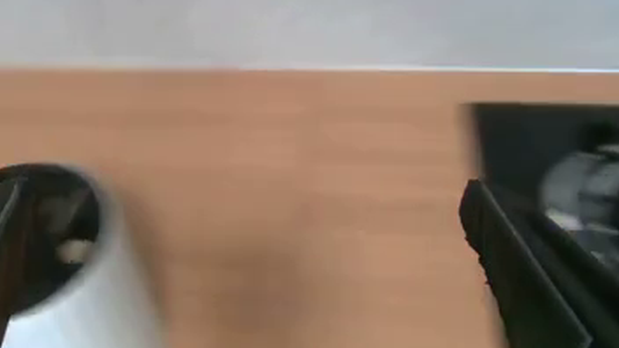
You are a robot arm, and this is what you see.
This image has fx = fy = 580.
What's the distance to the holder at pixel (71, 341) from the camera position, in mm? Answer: 367 millimetres
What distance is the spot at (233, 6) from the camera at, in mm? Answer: 791 millimetres
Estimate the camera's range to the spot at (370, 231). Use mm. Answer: 646 millimetres
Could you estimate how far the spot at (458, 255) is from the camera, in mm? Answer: 623 millimetres
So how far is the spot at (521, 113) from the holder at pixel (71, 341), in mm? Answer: 637 millimetres
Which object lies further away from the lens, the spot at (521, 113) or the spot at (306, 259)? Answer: the spot at (521, 113)
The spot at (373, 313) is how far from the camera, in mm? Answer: 567 millimetres
